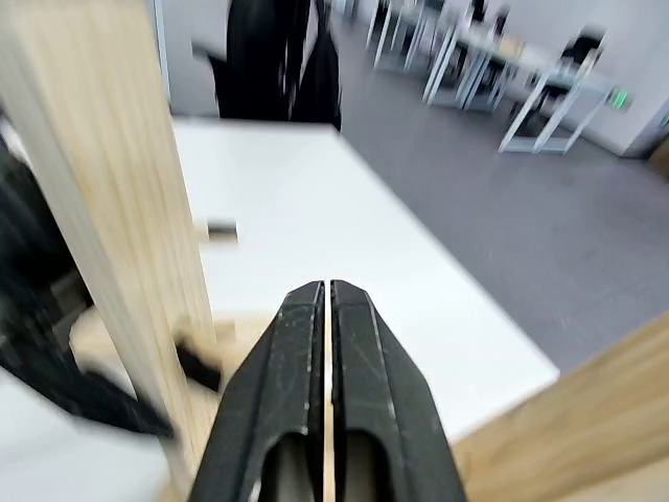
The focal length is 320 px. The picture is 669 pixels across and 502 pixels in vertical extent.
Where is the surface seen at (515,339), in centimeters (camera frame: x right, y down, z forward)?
(21.0, 7.7, 36.0)

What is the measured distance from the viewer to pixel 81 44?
0.267 feet

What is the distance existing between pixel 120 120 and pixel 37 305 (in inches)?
3.15

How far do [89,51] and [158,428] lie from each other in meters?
0.139

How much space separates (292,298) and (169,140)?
9.4 centimetres

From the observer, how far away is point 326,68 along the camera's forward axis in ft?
2.712

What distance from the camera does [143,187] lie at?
0.360 ft

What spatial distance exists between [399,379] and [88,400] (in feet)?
0.447

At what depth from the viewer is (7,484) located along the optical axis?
0.192 metres

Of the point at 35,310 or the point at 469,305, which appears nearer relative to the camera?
the point at 35,310

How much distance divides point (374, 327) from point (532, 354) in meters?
0.361

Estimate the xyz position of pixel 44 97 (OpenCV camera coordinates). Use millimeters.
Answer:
(-65, -40, 71)

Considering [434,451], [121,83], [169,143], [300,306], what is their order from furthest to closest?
[169,143]
[121,83]
[300,306]
[434,451]

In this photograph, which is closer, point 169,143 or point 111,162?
point 111,162

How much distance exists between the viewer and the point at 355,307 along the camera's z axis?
2.93 inches

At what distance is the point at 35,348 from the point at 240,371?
4.47 inches

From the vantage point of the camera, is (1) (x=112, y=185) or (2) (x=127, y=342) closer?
(1) (x=112, y=185)

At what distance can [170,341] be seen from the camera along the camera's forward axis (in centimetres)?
13.8

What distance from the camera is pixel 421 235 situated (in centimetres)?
48.2

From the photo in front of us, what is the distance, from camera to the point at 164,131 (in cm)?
12.5

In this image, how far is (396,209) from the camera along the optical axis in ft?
1.717

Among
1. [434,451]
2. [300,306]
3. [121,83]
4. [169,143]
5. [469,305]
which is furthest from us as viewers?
[469,305]

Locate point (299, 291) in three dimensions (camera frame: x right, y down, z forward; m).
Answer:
(-0.008, 0.005, 0.084)
